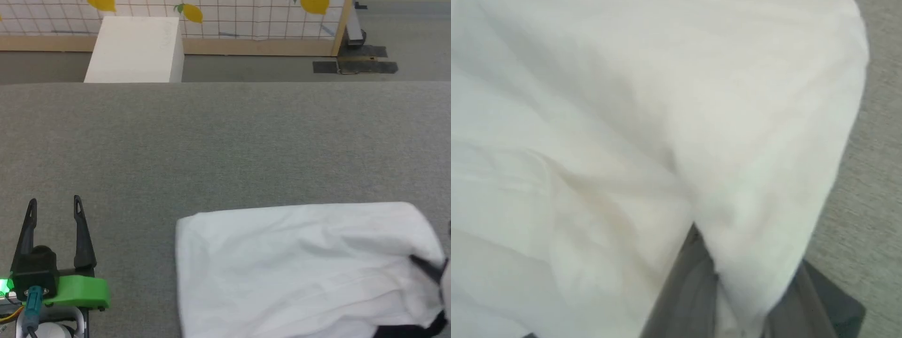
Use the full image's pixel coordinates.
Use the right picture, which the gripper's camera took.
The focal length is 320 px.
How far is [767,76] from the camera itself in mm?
125

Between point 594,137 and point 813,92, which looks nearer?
point 813,92

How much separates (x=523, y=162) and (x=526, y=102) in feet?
0.097

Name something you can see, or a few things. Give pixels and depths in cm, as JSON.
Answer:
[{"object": "white garment", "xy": [570, 97], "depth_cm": 15.3}]

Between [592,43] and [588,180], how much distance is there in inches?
2.34

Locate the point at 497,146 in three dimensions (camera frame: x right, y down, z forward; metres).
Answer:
(-0.081, -0.011, 0.158)

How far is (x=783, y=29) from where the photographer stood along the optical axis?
0.133 metres

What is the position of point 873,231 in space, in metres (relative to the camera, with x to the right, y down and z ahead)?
(0.082, 0.027, 0.122)

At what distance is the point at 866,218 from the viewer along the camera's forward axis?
0.124 metres

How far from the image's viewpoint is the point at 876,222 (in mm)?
123

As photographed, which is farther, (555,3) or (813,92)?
(555,3)

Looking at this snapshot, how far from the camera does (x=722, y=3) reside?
5.66 inches

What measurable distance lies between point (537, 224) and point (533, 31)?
0.285ft

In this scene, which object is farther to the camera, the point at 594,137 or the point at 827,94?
the point at 594,137

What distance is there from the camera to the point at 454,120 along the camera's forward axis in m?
0.167

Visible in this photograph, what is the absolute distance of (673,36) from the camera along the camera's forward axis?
0.139 metres

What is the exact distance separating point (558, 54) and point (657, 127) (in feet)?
0.194

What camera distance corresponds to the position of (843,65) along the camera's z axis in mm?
125
